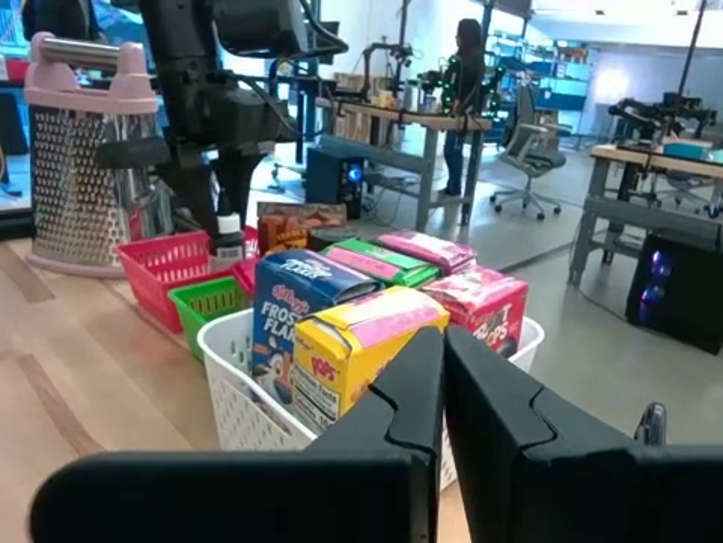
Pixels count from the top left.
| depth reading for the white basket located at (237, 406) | 10.7 inches. |
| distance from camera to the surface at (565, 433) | 2.3 inches. |
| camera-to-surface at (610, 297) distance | 85.8 inches. |
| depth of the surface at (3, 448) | 12.6 inches. |
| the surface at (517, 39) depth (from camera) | 141.7 inches. |
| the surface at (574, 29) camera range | 140.2 inches. |
